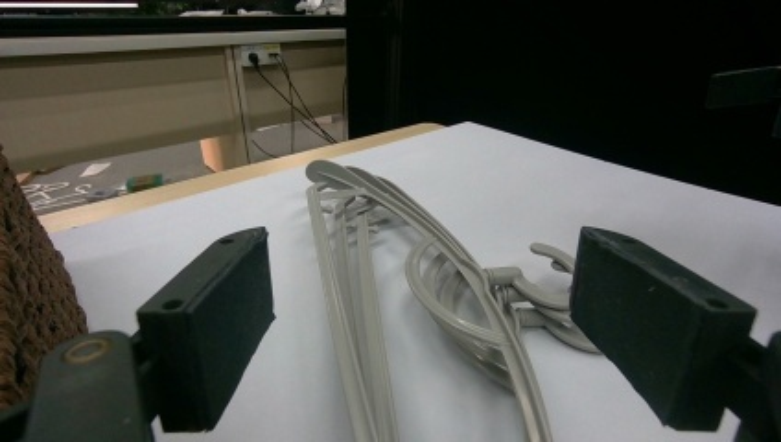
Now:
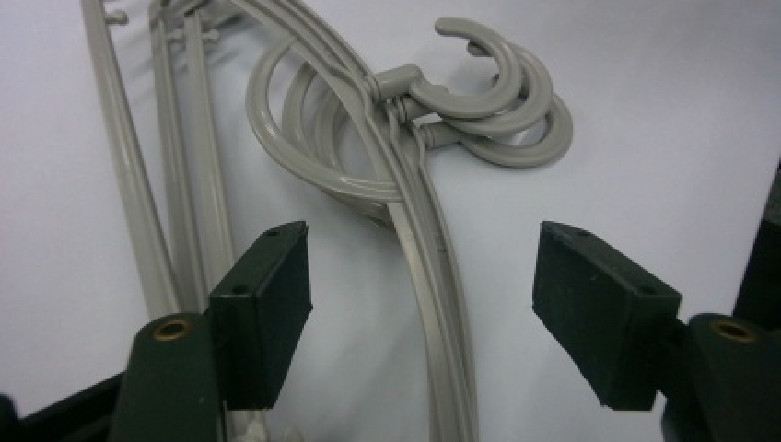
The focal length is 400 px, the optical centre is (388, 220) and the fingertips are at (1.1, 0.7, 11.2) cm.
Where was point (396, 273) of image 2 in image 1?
[497, 408]
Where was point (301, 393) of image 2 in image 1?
out of view
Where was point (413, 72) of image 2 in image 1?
[516, 271]
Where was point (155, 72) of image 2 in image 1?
[336, 241]
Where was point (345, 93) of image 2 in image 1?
[470, 275]
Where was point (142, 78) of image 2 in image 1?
[326, 243]
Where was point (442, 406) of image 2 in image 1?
out of view
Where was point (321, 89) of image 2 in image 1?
[444, 273]
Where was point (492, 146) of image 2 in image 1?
[570, 332]
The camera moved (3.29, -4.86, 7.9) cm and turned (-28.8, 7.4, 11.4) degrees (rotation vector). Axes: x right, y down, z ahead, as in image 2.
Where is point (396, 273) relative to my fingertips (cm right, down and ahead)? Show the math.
In image 1: (497, 408)
Lens distortion: small
Corrected for the turn = (497, 408) rotated by (28.8, -7.4, -11.4) degrees = (448, 177)
Disparity in y = 177 - 273 = -96 px
Pixels from centre = 177 - 220 = -43 px
Depth = (focal length * move down - pixels from centre * move ahead) / disparity = (400 * (-4.86) - (-43) * 7.9) / (-96) = (-1944 - (-339.7)) / (-96) = -1604.3 / (-96) = 16.7 cm
Right of the camera = (x - centre x) * depth / focal length = (396 - 388) * 16.7 / 400 = 0.3 cm
Down from the camera = (y - centre y) * depth / focal length = (273 - 220) * 16.7 / 400 = 2.2 cm
From the fingertips = (right, down, depth) - fingertips = (0.3, 2.2, 16.7) - (1.1, 0.7, 11.2) = (-0.8, 1.5, 5.5) cm
Between the fingers? no
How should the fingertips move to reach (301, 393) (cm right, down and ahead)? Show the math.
In image 1: out of view, so can't triangulate
Estimated depth ~ 14.5 cm
Right of the camera = (x - centre x) * depth / focal length = (301 - 388) * 14.5 / 400 = -3.2 cm
Down from the camera = (y - centre y) * depth / focal length = (393 - 220) * 14.5 / 400 = 6.3 cm
From the fingertips = (right, down, depth) - fingertips = (-3.2, 6.3, 14.5) - (1.1, 0.7, 11.2) = (-4.3, 5.6, 3.3) cm
Between the fingers? no
